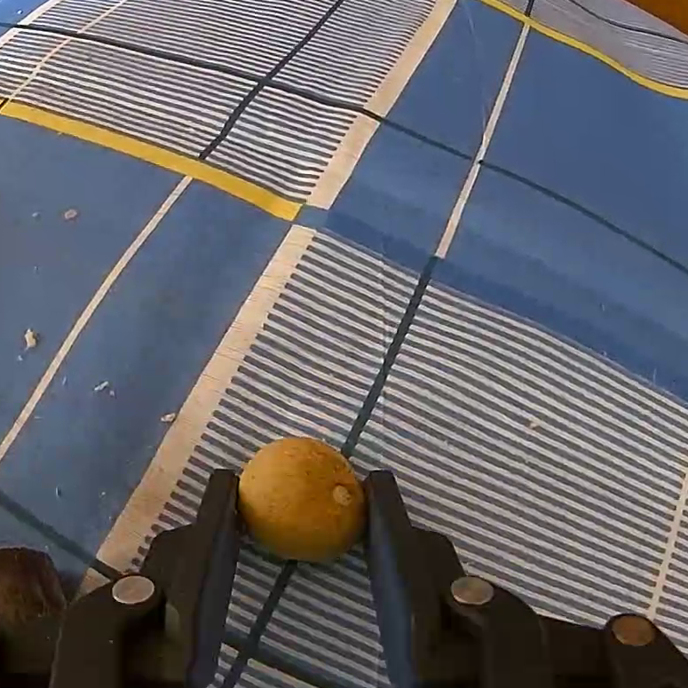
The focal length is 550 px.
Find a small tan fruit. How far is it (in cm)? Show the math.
Pixel: (301, 499)
Endpoints: (239, 500), (366, 500)
Apparent size = 366 - 239 = 127 px
Physical size: about 2.6 cm
Distance from the camera = focal length * physical size / apparent size = 550 * 2.6 / 127 = 11.3 cm
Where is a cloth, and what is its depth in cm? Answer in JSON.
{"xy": [579, 166], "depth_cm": 16.8}
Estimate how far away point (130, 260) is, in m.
0.149
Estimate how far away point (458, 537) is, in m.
0.119
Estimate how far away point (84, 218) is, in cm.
15.5
